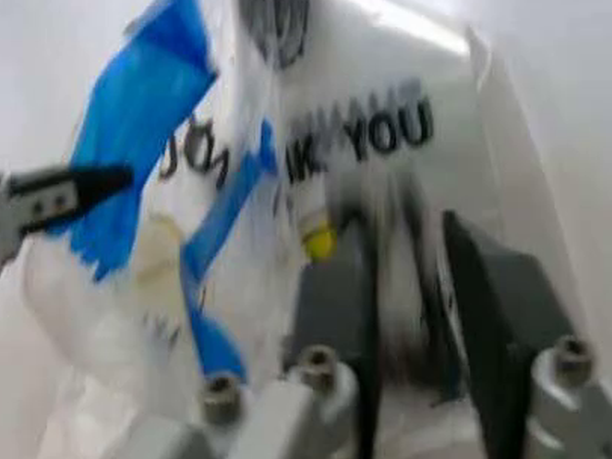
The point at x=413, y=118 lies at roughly 41.3 cm from the camera.
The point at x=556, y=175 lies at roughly 41.8 cm from the camera.
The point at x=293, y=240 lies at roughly 47.7 cm from the camera.
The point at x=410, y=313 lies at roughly 46.7 cm from the camera.
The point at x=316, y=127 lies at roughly 44.7 cm from the camera.
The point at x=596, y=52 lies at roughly 38.6 cm from the camera.
